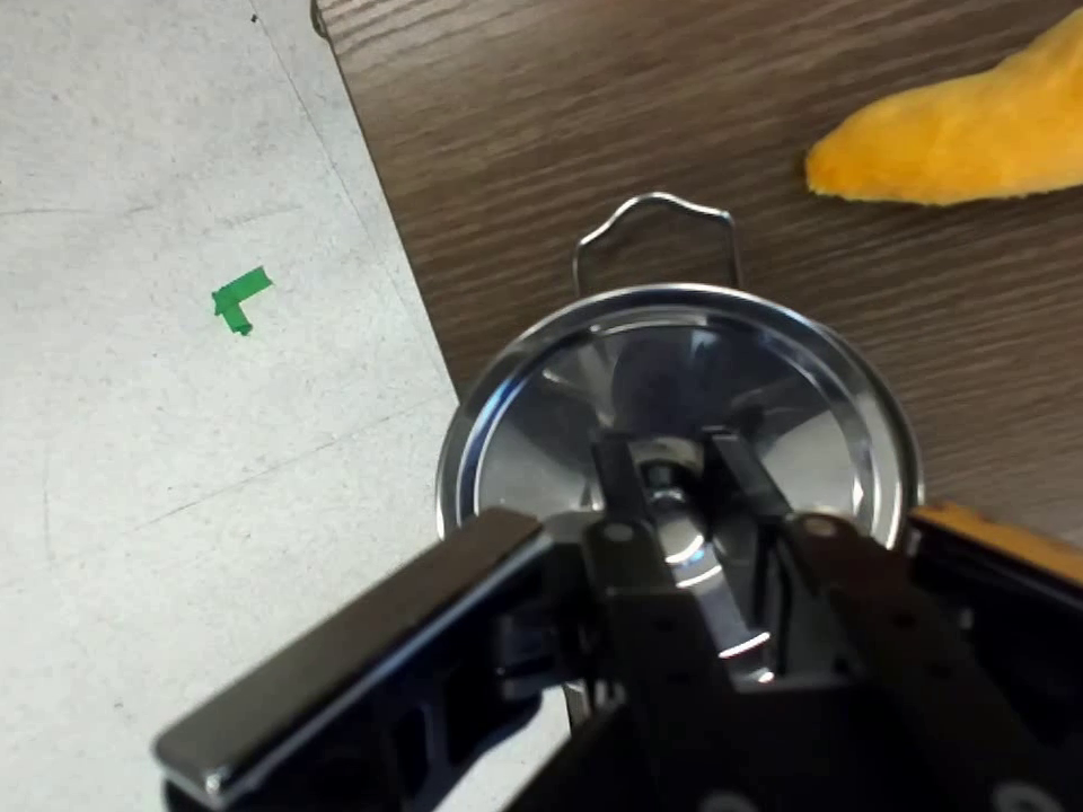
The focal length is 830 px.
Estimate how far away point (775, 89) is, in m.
0.19
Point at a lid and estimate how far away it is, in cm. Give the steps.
Location: (663, 359)
Edges: (460, 405), (903, 418)
Size in the image = sqrt((903 - 460)^2 + (418 - 405)^2) = 443 px
Physical size: about 9.7 cm
Depth = focal length * physical size / size in the image = 830 * 9.7 / 443 = 18.2 cm
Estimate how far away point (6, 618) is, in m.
1.07
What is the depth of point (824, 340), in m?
0.17
